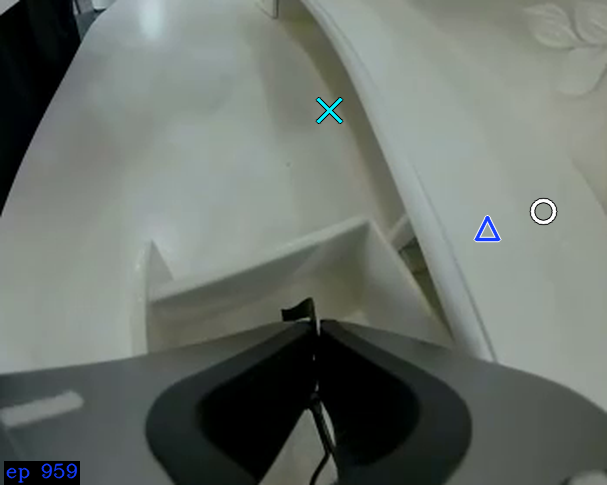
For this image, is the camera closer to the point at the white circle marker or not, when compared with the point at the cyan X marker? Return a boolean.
true

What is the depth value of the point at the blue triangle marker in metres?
approximately 0.097 m

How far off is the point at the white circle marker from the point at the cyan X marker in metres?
approximately 0.210 m

